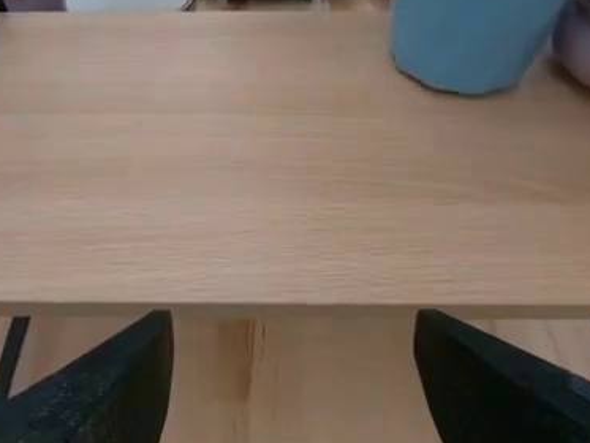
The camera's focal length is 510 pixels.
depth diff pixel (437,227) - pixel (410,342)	-12.5 cm
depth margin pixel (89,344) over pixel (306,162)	8.8 cm
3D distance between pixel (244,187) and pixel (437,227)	8.3 cm
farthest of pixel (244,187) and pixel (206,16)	Pixel (206,16)
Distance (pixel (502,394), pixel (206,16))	28.3 cm
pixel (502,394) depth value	7.8 cm
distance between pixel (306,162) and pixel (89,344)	19.7 cm
